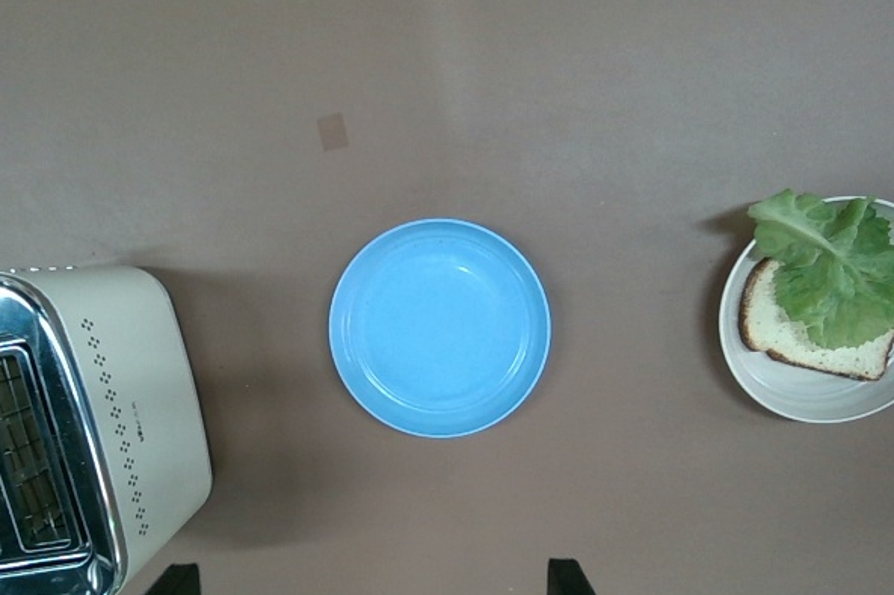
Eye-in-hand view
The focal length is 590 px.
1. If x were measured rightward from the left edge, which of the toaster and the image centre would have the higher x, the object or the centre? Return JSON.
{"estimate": "the centre"}
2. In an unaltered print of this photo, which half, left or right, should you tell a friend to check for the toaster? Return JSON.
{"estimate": "left"}
